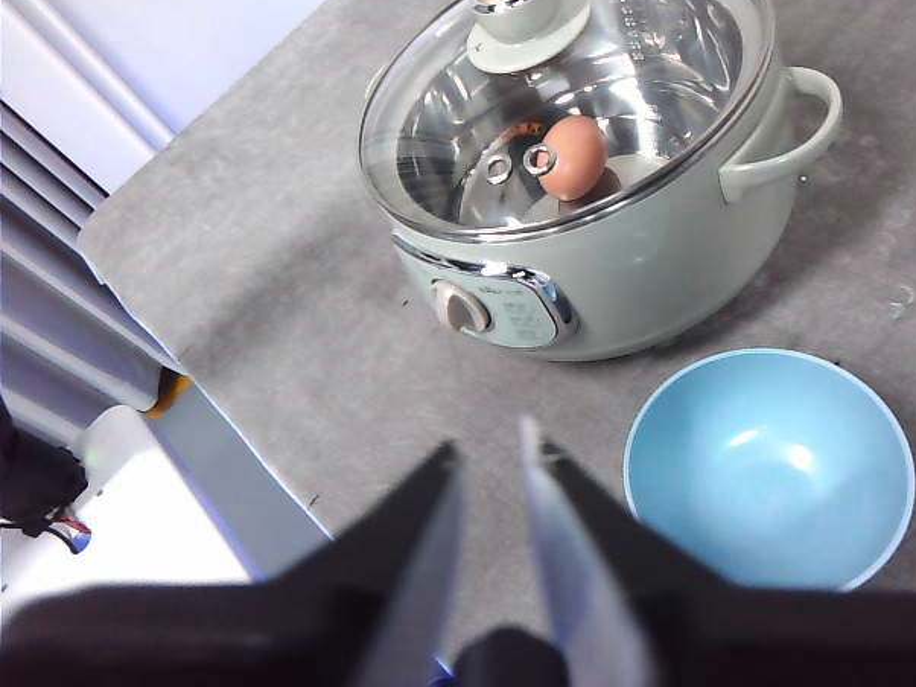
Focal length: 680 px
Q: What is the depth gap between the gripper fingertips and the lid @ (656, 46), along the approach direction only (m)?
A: 0.354 m
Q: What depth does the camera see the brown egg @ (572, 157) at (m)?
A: 0.413 m
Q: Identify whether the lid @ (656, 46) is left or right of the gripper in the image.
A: right
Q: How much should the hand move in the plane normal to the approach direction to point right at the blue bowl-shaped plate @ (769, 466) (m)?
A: 0.136 m to the right and 0.122 m down
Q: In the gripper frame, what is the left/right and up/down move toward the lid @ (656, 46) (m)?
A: 0.101 m to the right and 0.076 m up
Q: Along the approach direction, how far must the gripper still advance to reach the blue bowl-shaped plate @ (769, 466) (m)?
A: 0.181 m
